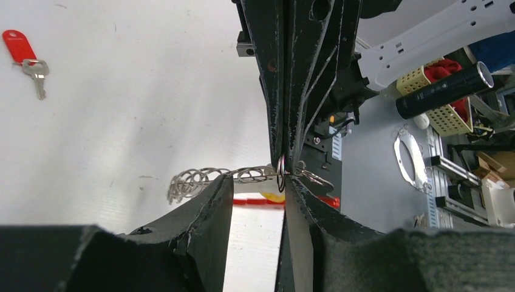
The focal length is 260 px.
Query: What's the camera's distance to the red key near (15, 39)?
Result: 32.0 centimetres
Query: What width must the gripper clear to close on the black torch?
Result: 6.5 centimetres
Query: Estimate the distance from the camera to the yellow basket.
Result: 82.4 centimetres
